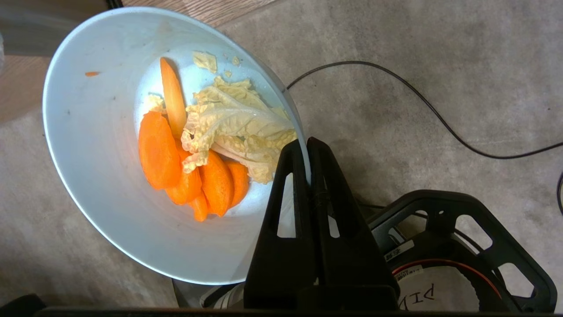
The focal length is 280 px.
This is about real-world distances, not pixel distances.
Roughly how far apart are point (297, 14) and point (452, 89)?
0.403 m

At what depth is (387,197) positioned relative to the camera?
75.3cm

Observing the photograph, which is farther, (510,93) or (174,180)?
(510,93)

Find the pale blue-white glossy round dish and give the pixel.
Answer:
(101, 176)

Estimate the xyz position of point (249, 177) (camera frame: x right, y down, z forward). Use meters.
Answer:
(-0.018, 0.009, 0.154)

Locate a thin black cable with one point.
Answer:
[426,101]

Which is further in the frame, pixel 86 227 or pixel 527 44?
pixel 86 227

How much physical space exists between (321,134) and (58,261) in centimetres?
104.0

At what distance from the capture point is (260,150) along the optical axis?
0.455 ft

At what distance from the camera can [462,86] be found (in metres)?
0.653

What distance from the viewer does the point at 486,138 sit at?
2.230ft

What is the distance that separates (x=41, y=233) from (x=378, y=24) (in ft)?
4.109

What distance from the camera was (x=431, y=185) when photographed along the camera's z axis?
2.400ft

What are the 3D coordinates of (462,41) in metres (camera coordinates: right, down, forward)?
(0.403, -0.265, 0.626)

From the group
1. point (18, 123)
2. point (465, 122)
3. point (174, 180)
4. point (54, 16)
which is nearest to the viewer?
point (174, 180)

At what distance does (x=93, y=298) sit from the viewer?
1.039 metres

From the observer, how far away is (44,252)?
3.291ft

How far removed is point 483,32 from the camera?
0.616m

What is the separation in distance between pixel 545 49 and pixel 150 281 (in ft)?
4.194
